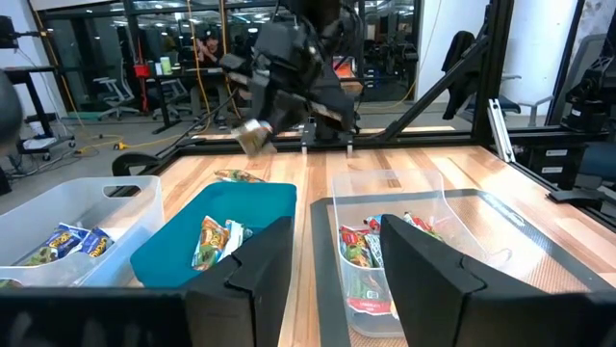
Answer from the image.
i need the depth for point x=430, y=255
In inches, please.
2.9 inches
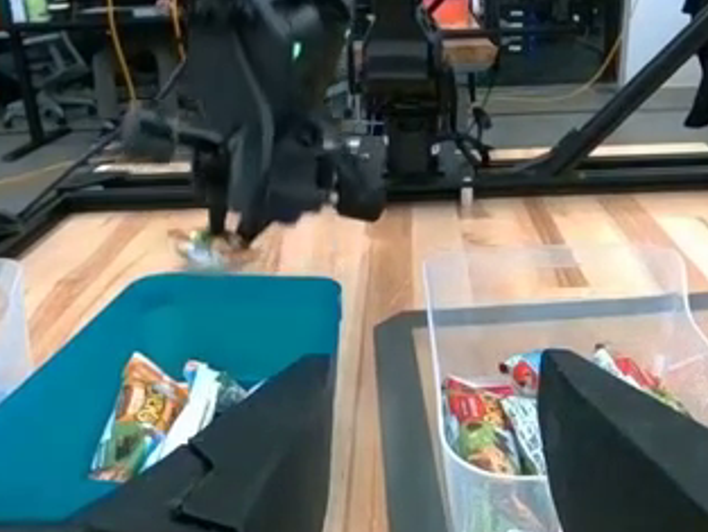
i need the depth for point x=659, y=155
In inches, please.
31.5 inches
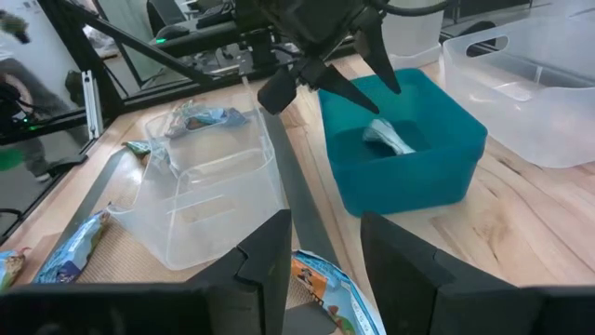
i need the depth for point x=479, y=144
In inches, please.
8.9 inches
